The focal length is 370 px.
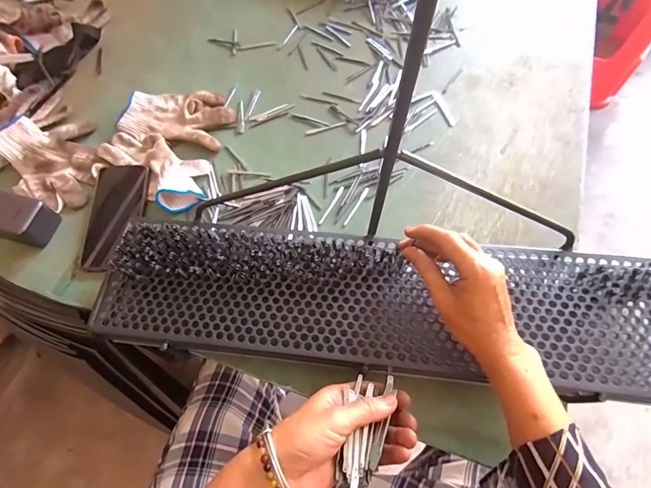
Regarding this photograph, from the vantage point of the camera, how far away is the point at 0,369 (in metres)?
0.952

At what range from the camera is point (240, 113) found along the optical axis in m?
0.603

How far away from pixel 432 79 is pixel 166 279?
52.6 cm

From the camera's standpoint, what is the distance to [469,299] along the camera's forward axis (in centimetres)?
32.3

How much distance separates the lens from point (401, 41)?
676 mm

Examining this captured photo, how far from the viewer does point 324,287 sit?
0.409 metres

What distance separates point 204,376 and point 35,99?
53.9cm

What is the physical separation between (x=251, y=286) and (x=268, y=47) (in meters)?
0.481

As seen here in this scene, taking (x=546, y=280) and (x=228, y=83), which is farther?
(x=228, y=83)

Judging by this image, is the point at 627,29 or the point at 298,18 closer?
the point at 298,18

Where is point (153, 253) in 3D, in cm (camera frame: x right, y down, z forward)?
(-20.1, 1.0, 42.4)

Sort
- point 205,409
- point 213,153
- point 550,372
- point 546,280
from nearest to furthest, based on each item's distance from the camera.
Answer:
point 550,372, point 546,280, point 205,409, point 213,153

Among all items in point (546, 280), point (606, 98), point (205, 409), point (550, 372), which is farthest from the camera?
point (606, 98)

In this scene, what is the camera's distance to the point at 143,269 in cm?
42.1

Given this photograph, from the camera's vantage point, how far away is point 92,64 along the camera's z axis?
2.114 ft

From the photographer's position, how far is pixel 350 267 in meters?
0.417

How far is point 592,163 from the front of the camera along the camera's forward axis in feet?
4.777

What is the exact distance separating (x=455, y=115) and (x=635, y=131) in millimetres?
1494

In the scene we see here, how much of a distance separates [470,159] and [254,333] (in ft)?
1.324

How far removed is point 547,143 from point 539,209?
4.75 inches

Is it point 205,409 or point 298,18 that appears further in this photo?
point 298,18

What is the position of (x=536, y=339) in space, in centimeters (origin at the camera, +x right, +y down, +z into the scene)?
(20.9, 9.6, 38.4)

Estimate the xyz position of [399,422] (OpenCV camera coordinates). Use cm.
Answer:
(6.3, 15.5, 32.7)
